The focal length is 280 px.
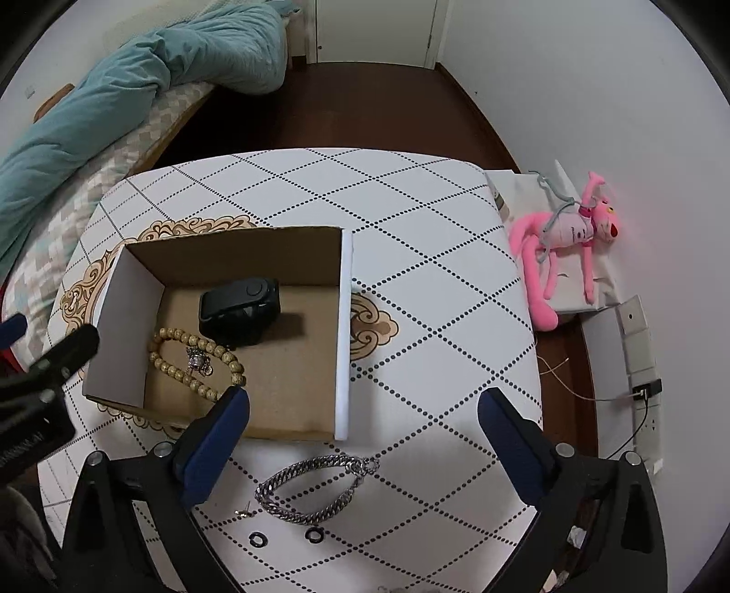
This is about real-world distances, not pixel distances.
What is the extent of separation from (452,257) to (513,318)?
0.258 ft

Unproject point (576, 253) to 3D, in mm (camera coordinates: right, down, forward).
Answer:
(546, -144, 555)

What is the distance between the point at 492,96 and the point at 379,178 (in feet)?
4.015

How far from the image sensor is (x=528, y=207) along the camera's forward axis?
61.8cm

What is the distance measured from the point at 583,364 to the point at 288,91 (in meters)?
1.845

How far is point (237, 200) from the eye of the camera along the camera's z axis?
26.1 cm

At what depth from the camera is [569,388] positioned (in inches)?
24.75

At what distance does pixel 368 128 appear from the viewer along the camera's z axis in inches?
40.97

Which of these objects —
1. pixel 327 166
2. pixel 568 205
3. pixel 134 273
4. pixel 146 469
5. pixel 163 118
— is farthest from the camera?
pixel 568 205

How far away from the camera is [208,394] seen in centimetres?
18.0

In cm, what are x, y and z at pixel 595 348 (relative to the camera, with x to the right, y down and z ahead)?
(62.8, 10.4, 56.3)

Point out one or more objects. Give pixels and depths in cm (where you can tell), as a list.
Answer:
- pink plush toy (566, 237): 52.9 cm
- table (434, 297): 22.8 cm
- wooden bead bracelet (196, 360)
- open cardboard box (340, 329): 13.8 cm
- thick silver chain bracelet (315, 483)
- black smartwatch (240, 308): 16.0 cm

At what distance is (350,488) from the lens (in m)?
0.167

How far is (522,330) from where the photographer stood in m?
0.220

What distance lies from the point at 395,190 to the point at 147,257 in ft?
0.798

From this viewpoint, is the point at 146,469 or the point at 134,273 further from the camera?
the point at 134,273

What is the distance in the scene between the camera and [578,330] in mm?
630

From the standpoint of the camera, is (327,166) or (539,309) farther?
(539,309)
